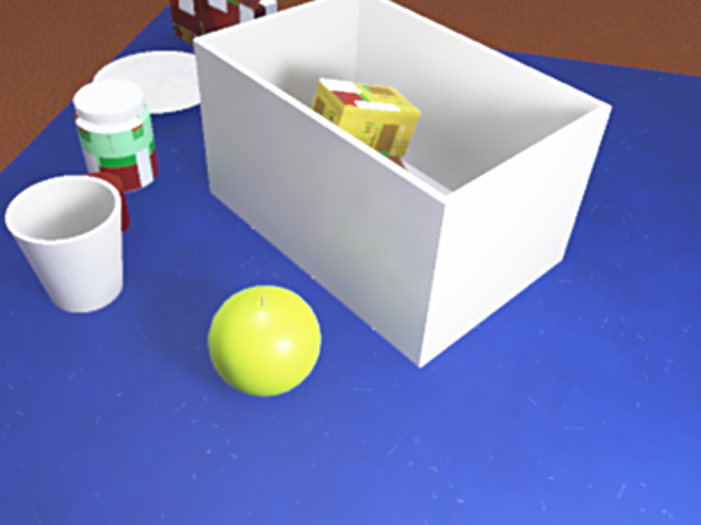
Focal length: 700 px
1. Give me the depth of the box at (368, 114).
60.4 centimetres or so.
2. Give me the depth of the spot at (636, 249).
69.4 centimetres or so.
3. Give me the depth of the cup at (75, 261).
55.5 centimetres or so.
4. Give me the depth of the jar at (118, 132).
67.0 centimetres or so.
5. Give me the depth of the plate at (158, 78).
88.9 centimetres or so.
6. Give me the depth of the spot at (146, 236).
67.8 centimetres or so.
7. How far back from the lens is the spot at (327, 339)?
Looks like 59.4 centimetres.
